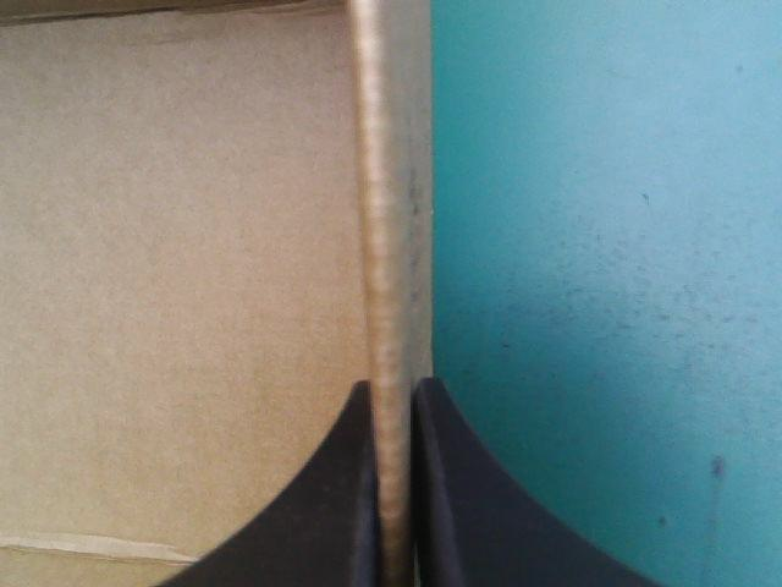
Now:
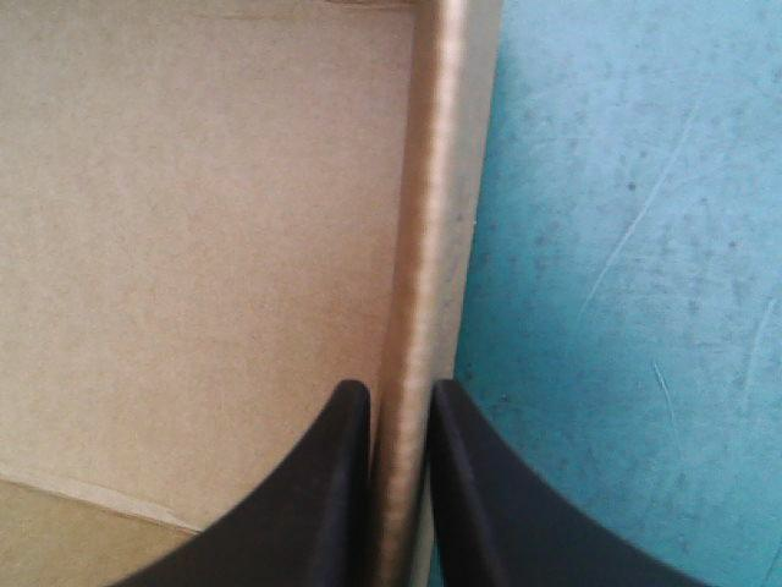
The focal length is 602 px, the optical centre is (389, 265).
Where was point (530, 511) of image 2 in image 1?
on the gripper
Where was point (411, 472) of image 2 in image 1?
moved
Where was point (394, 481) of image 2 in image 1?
moved
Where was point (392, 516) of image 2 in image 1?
moved
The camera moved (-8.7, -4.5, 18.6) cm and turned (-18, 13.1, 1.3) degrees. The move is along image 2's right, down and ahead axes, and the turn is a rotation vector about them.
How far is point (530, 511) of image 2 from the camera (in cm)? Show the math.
In image 1: it moves with the camera, so can't triangulate
Depth ≈ 7.5 cm
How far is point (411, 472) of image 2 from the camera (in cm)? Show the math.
In image 1: it moved, so can't triangulate
Depth ≈ 10.2 cm
